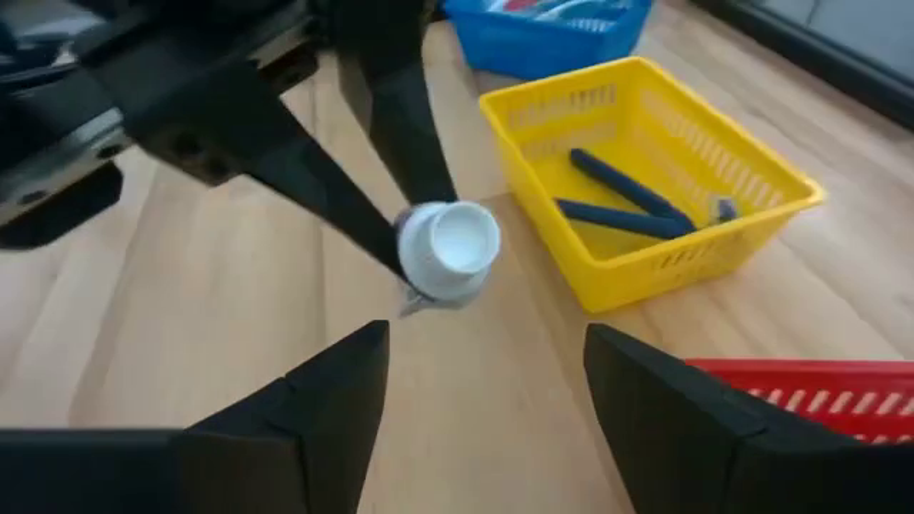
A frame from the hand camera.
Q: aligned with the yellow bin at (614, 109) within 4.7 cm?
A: no
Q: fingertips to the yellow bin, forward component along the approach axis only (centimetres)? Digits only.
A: 23.3
